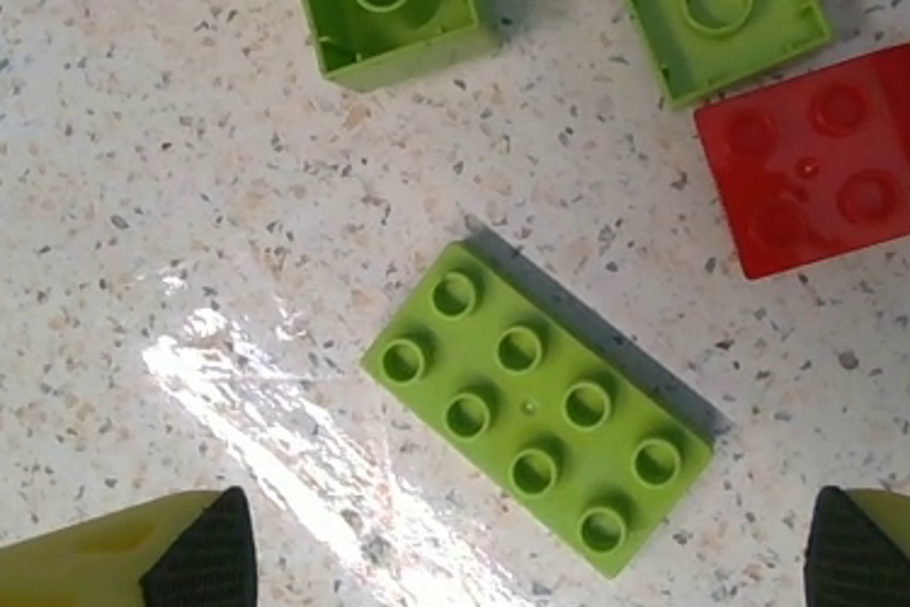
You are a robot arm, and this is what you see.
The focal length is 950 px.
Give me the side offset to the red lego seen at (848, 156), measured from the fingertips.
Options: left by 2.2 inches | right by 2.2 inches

right by 2.2 inches

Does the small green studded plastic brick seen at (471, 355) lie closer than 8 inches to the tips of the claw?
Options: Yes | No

Yes

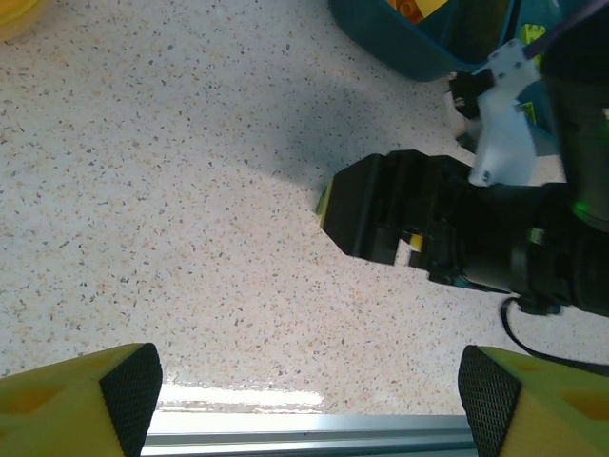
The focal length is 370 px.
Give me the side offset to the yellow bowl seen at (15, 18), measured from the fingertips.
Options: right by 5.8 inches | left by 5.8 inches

left by 5.8 inches

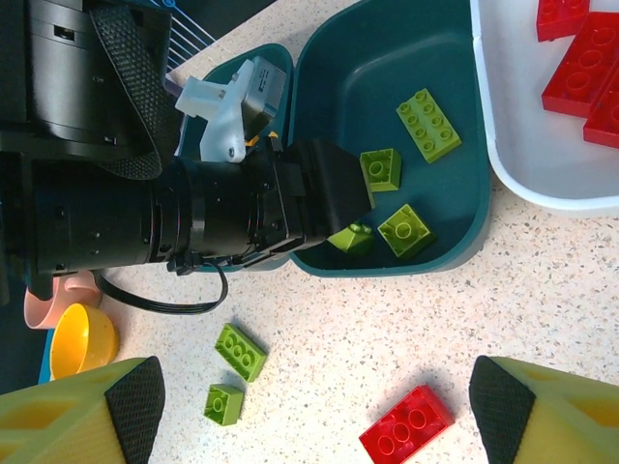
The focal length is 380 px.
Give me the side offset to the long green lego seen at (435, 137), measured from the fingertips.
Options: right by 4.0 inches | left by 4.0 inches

right by 4.0 inches

